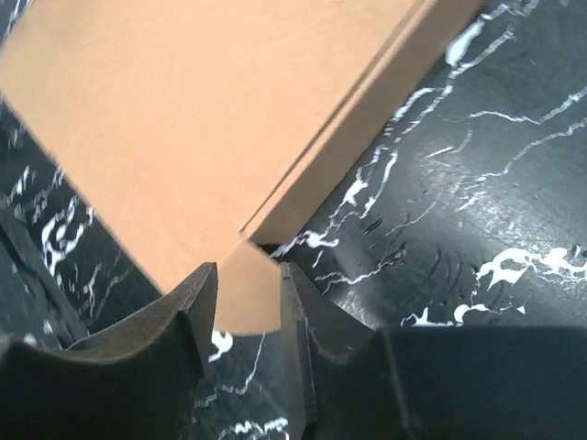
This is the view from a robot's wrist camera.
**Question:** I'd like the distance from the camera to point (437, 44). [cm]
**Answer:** 22 cm or so.

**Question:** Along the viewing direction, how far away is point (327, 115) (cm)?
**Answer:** 19 cm or so.

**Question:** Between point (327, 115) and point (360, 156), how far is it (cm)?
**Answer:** Close to 6 cm.

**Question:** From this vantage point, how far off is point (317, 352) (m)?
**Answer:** Roughly 0.07 m from the viewpoint.

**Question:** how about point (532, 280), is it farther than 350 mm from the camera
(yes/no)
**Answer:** no

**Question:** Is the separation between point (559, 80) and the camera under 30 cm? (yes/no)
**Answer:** yes

